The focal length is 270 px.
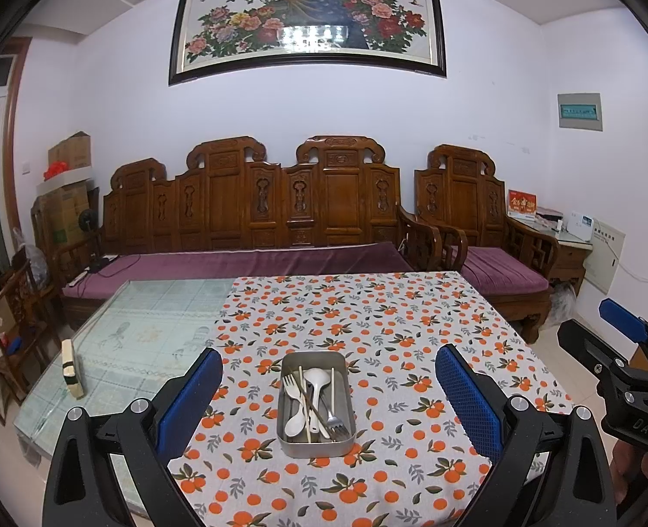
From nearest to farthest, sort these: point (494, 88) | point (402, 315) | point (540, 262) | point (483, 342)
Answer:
1. point (483, 342)
2. point (402, 315)
3. point (540, 262)
4. point (494, 88)

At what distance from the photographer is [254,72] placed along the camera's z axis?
1.293 meters

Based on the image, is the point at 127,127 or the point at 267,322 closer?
the point at 267,322

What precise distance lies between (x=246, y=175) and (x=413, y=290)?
1.177m

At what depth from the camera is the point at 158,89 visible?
1268 millimetres

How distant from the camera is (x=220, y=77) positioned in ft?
4.226

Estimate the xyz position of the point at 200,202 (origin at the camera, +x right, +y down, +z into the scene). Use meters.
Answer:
(-0.770, -0.388, 1.507)

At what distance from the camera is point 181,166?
148.6 centimetres

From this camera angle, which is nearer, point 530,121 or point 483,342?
point 483,342

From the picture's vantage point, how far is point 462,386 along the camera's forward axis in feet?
0.270

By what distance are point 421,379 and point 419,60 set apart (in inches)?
69.41

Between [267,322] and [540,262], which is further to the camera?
[540,262]

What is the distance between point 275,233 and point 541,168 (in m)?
2.069

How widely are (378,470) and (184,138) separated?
73.76 inches

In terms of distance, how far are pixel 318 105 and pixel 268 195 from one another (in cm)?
62.6

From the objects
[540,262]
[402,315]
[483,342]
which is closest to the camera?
[483,342]

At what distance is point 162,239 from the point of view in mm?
1531

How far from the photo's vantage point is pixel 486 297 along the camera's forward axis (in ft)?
3.422

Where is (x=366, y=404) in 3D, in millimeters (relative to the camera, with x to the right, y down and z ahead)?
(79, 263, 444)

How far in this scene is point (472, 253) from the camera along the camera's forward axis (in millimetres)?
1393

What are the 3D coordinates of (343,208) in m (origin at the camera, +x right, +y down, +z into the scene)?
(0.114, -0.324, 1.535)

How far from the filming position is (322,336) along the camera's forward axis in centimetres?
64.0

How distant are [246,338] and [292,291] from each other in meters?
0.259
